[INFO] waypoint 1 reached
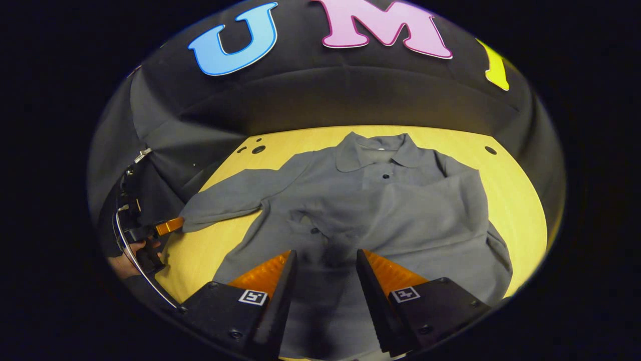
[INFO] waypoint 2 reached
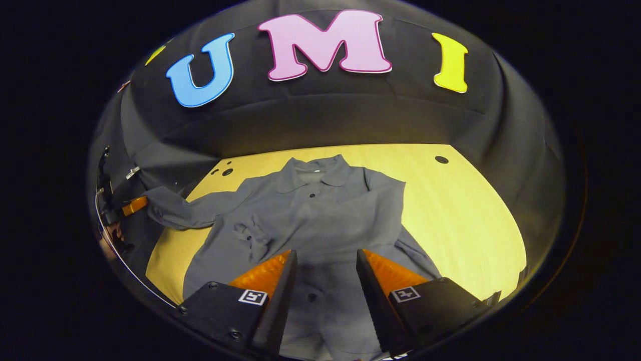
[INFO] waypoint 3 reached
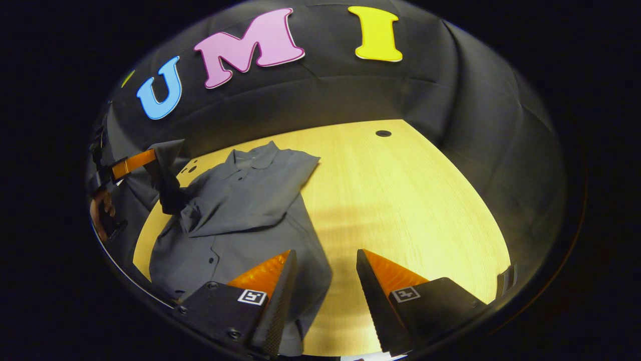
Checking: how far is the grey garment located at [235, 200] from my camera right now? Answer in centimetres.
Approximately 34.9cm.
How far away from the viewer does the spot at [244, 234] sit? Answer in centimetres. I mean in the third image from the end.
Approximately 29.0cm.
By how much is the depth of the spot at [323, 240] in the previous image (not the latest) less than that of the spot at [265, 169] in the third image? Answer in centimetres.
14.8cm.
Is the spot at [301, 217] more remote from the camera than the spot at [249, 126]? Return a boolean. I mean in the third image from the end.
False
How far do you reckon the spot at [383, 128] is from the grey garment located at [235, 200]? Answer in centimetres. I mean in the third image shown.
Approximately 55.0cm.
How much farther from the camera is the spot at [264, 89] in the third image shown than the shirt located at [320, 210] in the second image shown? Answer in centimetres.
8.1cm.
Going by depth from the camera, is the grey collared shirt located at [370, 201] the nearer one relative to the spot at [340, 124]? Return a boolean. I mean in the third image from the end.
True
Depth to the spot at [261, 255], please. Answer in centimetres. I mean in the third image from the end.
Approximately 24.4cm.
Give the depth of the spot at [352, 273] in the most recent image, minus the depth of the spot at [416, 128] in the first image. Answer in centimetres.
-28.5cm.
